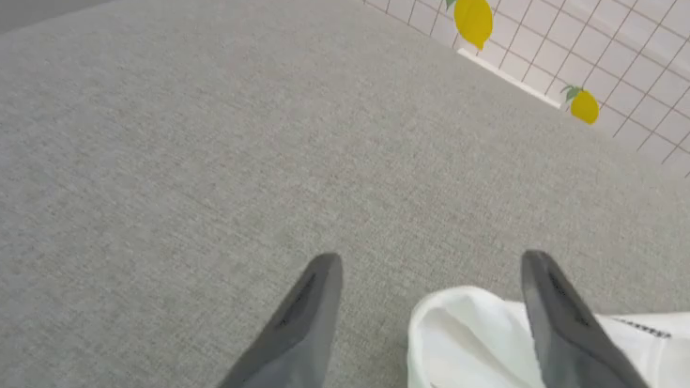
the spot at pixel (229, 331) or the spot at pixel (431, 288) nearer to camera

Between the spot at pixel (229, 331) and the spot at pixel (431, 288), the one closer to the camera is the spot at pixel (229, 331).

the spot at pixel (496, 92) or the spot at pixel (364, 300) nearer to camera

Between the spot at pixel (496, 92) and the spot at pixel (364, 300), the one closer to the camera is the spot at pixel (364, 300).

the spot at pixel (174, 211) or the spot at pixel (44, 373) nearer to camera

Between the spot at pixel (174, 211) and the spot at pixel (44, 373), the one closer to the camera is the spot at pixel (44, 373).

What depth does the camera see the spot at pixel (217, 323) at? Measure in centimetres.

From where the picture was taken, the spot at pixel (217, 323) is about 16.9 centimeters away.

